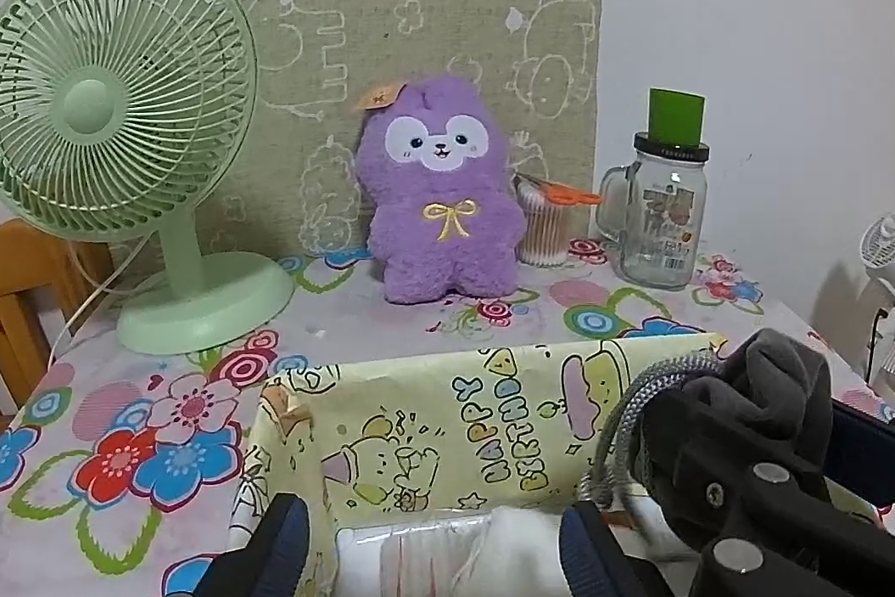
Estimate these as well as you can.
How wide is the purple plush toy at <443, 185>, so I know how far to open the claw? Answer: 13.0 centimetres
Which would the camera see as farther away: the purple plush toy at <443, 185> or the green desk fan at <110, 100>? Answer: the purple plush toy
In this image, which is closer: the sock at <782, 389> or the yellow cartoon-print box at <426, 372>? Answer: the sock
